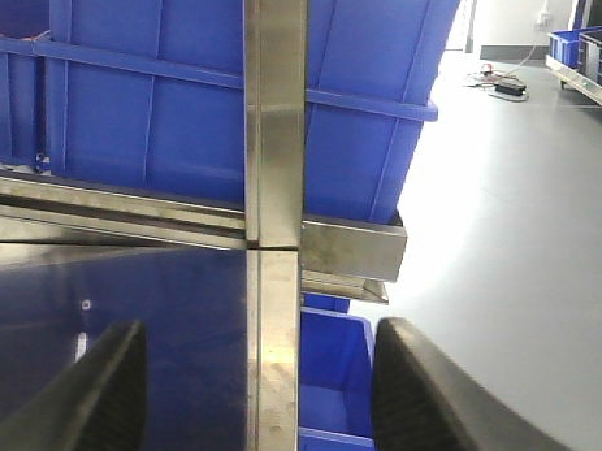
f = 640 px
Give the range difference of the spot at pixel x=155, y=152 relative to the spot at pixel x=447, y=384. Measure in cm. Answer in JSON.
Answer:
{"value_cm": 68.6}
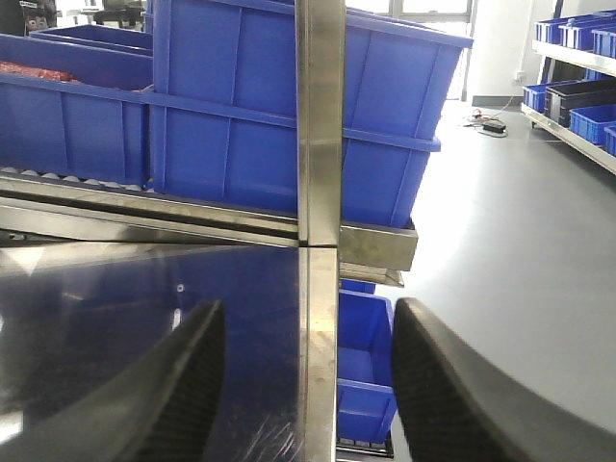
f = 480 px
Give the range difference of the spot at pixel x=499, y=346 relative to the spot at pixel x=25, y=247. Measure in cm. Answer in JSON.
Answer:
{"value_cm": 101.2}
